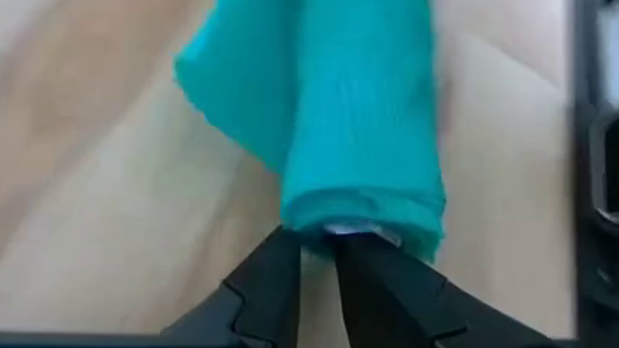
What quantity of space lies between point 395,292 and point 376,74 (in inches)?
1.84

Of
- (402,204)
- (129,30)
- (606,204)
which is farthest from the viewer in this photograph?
(606,204)

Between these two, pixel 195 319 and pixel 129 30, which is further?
pixel 129 30

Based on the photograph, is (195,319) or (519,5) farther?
(519,5)

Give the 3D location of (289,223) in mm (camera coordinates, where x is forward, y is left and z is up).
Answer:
(92, 4, -10)

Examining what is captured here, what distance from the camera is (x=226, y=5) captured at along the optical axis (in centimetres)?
10.8

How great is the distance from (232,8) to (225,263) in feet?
0.192

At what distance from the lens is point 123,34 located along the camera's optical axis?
117mm

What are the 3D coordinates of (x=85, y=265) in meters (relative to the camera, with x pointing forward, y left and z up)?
(0.094, 0.046, -0.019)

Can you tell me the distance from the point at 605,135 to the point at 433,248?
0.353 ft

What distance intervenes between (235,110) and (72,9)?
2.00 inches

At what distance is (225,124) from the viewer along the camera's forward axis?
0.107m

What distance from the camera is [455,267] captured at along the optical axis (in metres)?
0.138

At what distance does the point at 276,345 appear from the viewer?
0.191ft

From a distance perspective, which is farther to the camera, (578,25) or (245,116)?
(578,25)

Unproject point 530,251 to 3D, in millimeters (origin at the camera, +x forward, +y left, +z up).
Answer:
(154, -68, -24)

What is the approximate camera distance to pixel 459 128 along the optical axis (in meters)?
0.161

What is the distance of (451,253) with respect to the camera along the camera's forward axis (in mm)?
139

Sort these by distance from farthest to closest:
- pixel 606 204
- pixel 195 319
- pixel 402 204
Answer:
pixel 606 204, pixel 402 204, pixel 195 319

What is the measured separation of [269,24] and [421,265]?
0.064 metres

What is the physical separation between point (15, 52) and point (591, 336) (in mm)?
176

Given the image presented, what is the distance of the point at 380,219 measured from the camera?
89 mm

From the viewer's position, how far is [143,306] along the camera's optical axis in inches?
3.79
